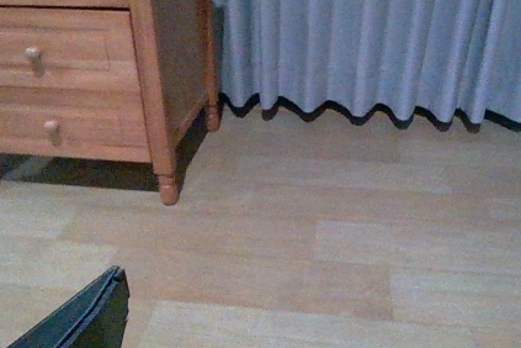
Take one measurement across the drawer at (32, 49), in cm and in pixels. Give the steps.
Physical span ≈ 13.9 cm
Opposite edges: (31, 86), (34, 9)
Span in pixels = √((34 - 31)² + (86 - 9)²) = 77 px
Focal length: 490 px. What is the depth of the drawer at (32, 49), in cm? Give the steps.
Depth = focal length · physical span / span in pixels = 490 · 13.9 / 77 = 88.5 cm
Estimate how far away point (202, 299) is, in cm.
83.2
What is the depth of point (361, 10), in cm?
117.3
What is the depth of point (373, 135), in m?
1.330
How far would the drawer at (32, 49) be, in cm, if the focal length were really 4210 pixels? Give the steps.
Depth = focal length · physical span / span in pixels = 4210 · 13.9 / 77 = 760.0 cm
